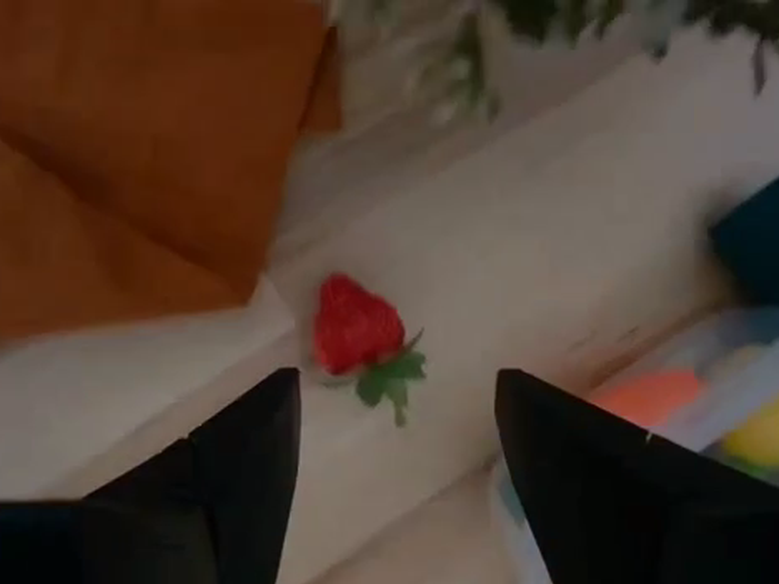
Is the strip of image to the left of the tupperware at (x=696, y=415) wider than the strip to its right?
Yes
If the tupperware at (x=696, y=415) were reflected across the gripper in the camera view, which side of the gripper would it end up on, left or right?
Left
